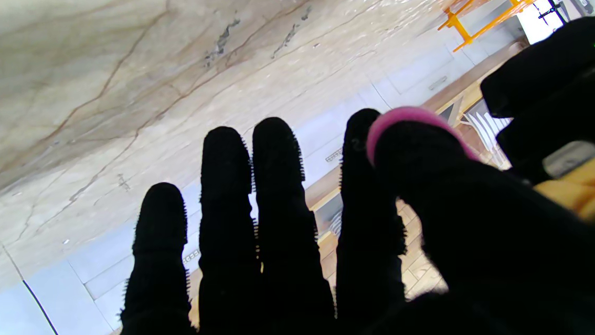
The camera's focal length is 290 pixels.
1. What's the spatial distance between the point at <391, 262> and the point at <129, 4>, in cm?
roughly 12.7 cm
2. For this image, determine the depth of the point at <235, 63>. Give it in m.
That's 0.167 m.
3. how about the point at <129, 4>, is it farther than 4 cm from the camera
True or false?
true
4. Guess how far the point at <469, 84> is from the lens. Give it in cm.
That's 76.9 cm.
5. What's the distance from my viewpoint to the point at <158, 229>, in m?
It's about 0.118 m away.
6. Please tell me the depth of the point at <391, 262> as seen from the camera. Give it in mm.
Somewhere near 109 mm.
